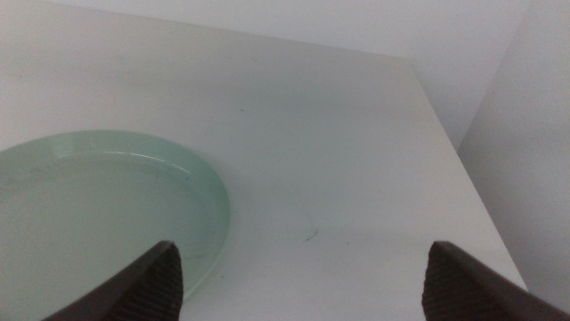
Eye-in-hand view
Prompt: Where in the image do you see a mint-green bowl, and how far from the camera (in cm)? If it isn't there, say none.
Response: x=99, y=214, 28.8 cm

